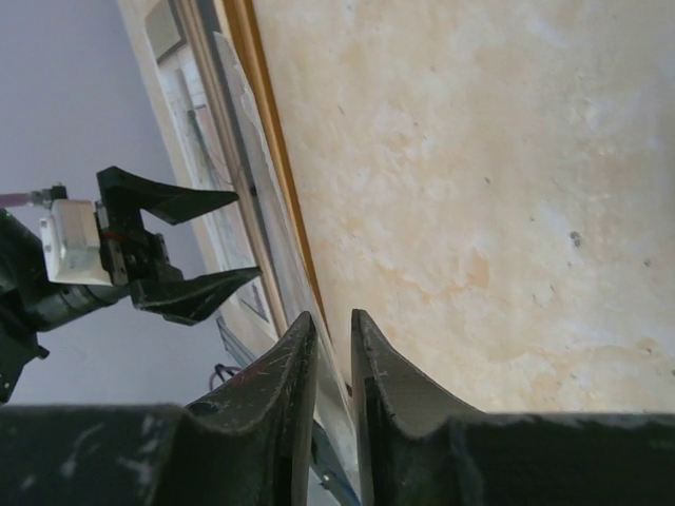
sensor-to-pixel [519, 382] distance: 8.7 in
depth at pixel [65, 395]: 32.1 in
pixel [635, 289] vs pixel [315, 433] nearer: pixel [635, 289]
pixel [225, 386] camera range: 3.5 in
